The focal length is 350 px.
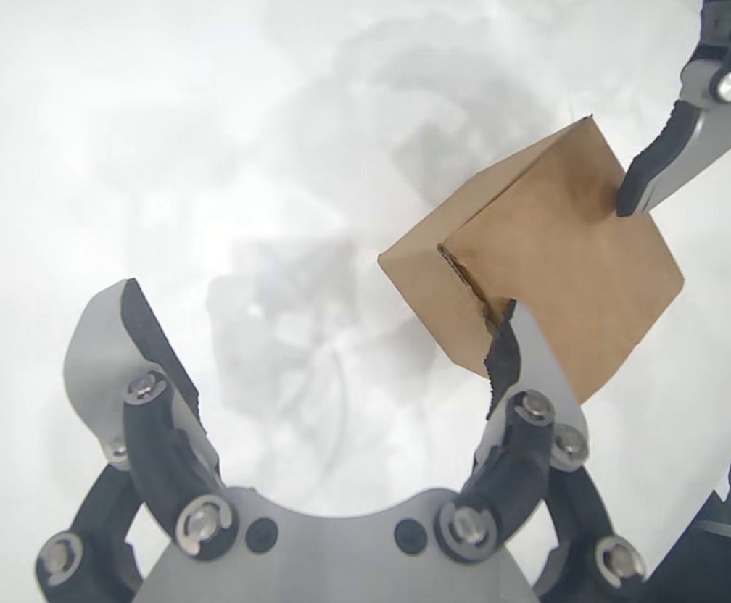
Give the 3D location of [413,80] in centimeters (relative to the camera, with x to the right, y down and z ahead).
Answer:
(2.7, -12.7, 19.4)

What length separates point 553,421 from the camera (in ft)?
0.240

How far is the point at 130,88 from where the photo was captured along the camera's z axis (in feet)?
0.520

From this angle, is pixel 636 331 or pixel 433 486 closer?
pixel 636 331

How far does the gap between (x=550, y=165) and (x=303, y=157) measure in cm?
11.9

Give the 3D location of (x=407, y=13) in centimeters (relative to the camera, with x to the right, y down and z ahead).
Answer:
(2.5, -16.5, 18.9)

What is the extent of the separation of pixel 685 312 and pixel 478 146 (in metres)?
0.199

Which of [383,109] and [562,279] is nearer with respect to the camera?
[562,279]

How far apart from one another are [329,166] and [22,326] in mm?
178

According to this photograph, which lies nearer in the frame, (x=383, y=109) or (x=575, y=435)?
(x=575, y=435)

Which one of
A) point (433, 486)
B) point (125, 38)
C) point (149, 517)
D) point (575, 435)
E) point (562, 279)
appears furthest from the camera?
point (433, 486)

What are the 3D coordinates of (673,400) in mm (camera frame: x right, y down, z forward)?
(227, 73, 259)

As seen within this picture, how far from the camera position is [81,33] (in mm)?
150

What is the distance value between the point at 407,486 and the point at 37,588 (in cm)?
21.7

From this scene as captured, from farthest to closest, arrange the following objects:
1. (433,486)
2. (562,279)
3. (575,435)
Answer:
(433,486) > (562,279) > (575,435)

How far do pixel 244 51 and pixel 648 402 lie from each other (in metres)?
0.345

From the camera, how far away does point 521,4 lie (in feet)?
0.676

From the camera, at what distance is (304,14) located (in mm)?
176

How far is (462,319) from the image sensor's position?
147 millimetres

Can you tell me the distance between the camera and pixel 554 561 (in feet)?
0.229

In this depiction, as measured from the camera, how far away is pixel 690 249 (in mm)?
252

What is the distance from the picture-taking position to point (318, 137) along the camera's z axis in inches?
7.23

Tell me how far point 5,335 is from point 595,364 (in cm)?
26.8
